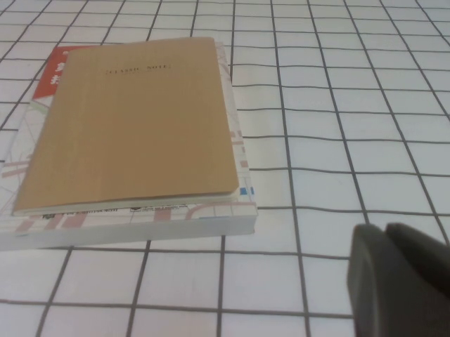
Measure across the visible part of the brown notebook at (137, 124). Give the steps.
True size: about 14.1 cm
Endpoints: (42, 131), (226, 118)
Apparent size = sqrt((226 - 42)^2 + (131 - 118)^2) = 184 px
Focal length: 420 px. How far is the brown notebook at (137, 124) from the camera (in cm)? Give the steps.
Depth = focal length * true size / apparent size = 420 * 14.1 / 184 = 32.2 cm
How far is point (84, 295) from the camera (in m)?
0.248
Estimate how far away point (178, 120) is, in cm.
32.7
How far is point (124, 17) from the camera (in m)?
0.531
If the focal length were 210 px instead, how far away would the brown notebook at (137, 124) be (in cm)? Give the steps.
Depth = focal length * true size / apparent size = 210 * 14.1 / 184 = 16.1 cm
